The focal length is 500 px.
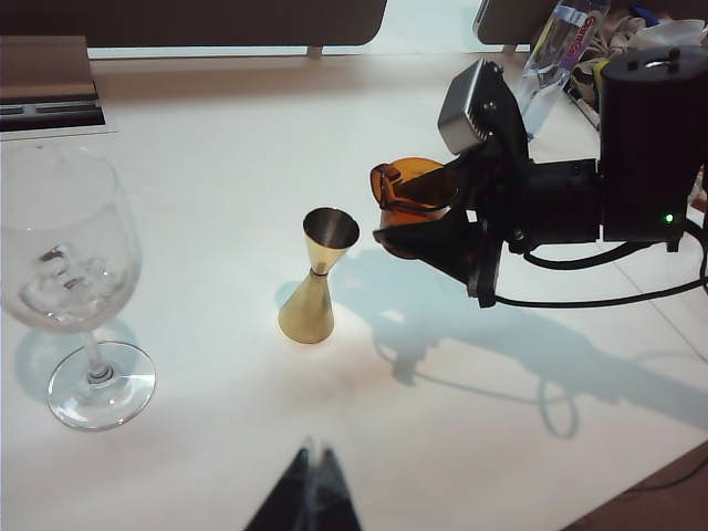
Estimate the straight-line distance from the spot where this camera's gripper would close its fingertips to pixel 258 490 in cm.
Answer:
30.1

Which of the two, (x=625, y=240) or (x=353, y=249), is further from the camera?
(x=353, y=249)

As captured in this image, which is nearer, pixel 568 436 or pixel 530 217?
pixel 530 217

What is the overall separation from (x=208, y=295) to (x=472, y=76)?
0.968 feet

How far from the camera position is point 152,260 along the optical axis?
0.469 meters

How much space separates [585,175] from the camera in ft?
1.067

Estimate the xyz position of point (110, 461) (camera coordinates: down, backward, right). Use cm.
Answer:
(13.6, -35.2, -17.6)

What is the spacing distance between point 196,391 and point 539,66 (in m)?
0.597

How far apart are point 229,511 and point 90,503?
9.0 centimetres

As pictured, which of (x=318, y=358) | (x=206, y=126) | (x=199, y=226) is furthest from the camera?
(x=206, y=126)

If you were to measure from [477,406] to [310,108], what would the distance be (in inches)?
17.90

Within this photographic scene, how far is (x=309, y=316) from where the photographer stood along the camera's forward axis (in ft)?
1.433

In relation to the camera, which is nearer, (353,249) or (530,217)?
(530,217)

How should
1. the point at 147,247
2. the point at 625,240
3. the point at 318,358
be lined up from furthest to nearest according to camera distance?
the point at 147,247 > the point at 318,358 > the point at 625,240

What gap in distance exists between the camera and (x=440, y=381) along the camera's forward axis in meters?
0.455

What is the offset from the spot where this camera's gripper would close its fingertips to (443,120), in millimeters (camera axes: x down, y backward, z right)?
(-127, -209, 57)

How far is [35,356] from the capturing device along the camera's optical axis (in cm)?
38.7

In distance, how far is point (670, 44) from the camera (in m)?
0.812

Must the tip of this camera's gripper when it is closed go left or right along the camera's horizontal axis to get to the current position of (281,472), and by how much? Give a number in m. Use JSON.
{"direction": "left", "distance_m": 0.051}

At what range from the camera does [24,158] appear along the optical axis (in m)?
0.260

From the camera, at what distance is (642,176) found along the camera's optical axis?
0.297m

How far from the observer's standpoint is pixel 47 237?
0.232 meters

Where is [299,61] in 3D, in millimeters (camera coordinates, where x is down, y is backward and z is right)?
(-313, -766, -98)

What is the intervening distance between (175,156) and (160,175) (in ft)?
0.119

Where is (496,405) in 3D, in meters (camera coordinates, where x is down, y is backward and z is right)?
(0.124, -0.451, 0.119)

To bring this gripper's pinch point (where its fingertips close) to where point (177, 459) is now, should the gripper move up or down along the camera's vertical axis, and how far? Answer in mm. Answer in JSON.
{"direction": "down", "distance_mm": 101}

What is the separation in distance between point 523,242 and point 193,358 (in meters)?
0.276
